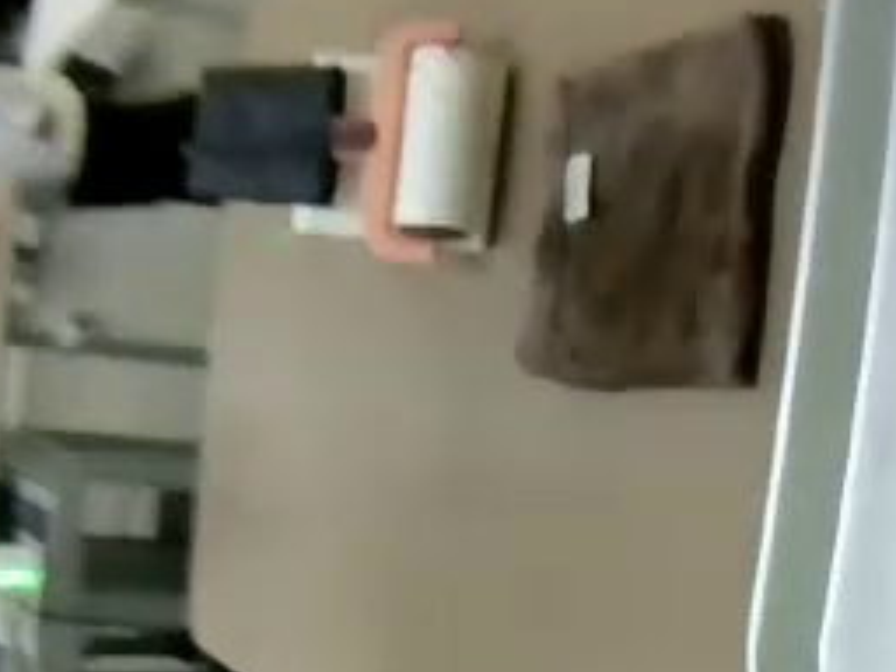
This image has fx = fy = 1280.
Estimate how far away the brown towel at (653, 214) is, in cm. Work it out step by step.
Actual size ≈ 16.3 cm
Opposite edges: (635, 385), (672, 44)
Apparent size = √((672 − 635)² + (385 − 44)²) = 343 px
Depth = focal length × actual size ÷ apparent size = 1280 × 16.3 ÷ 343 = 60.8 cm
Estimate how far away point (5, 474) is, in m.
2.473
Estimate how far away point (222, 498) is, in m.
1.068
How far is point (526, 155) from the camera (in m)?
0.695
